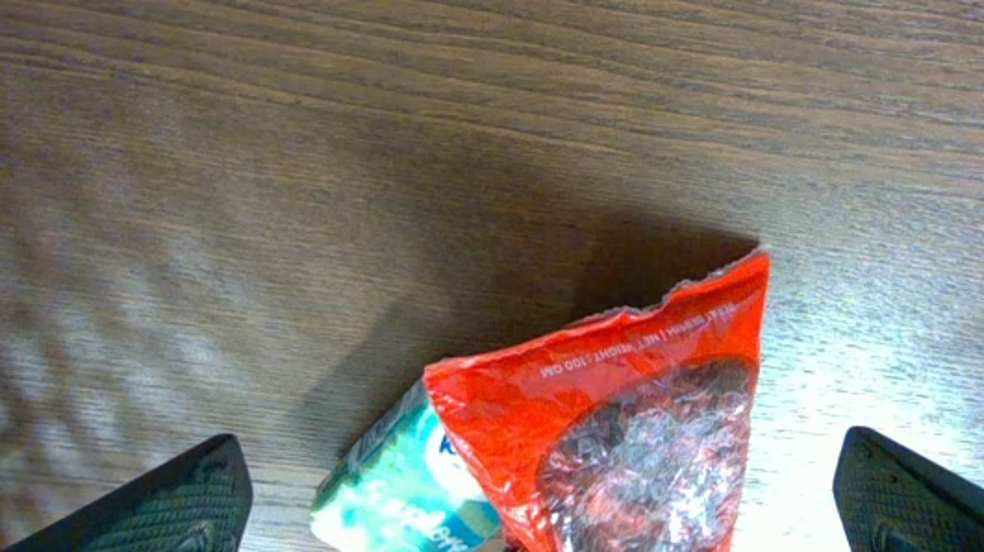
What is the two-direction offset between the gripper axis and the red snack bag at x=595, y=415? right: 0.5 inches, down: 1.4 inches
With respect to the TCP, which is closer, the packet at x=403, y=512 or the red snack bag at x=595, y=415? red snack bag
